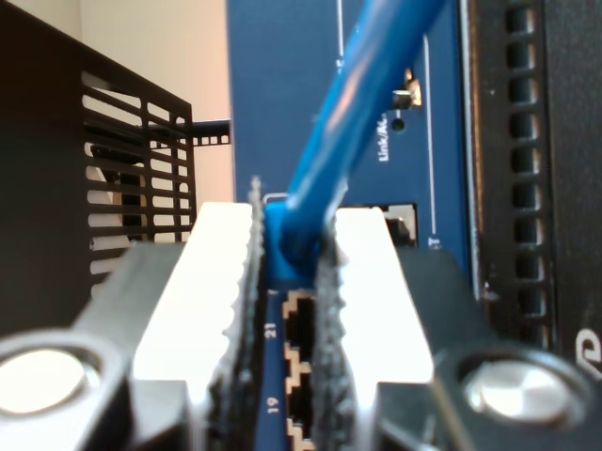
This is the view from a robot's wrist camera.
How far from the camera would you say the surface at (3, 236) is?
around 0.292 m

Estimate depth: the surface at (172, 190).
around 0.522 m

Depth of the surface at (569, 25) from the viewer?
around 0.094 m

The surface at (559, 88) nearer to the lens than the surface at (17, 101)?
yes

Work out whether the surface at (410, 133) or the surface at (41, 129) is the more distant one.
the surface at (41, 129)

Judging from the image, how far is the surface at (41, 129) from the surface at (410, 133)?
around 0.274 m

